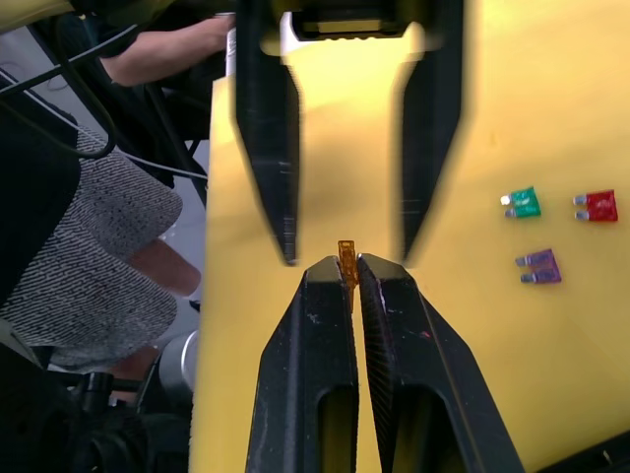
Operator: Depth estimate for the surface at column 547, row 241, please. Round it.
Robot: around 0.22 metres
Operator: Report the depth value at the surface at column 341, row 33. Round it.
Robot: around 0.13 metres
Operator: How far into the scene is the small amber fuse located at column 346, row 253, counting from the camera? Round it.
Robot: around 0.10 metres
Operator: Which is the closer of the two, the surface at column 189, row 347 or the surface at column 87, row 202?
Robot: the surface at column 189, row 347
Operator: Report the depth value at the surface at column 67, row 198. Round it.
Robot: around 0.52 metres
Operator: Work out how far the surface at column 274, row 33 is from the camera's viewpoint. Round it.
Robot: around 0.11 metres
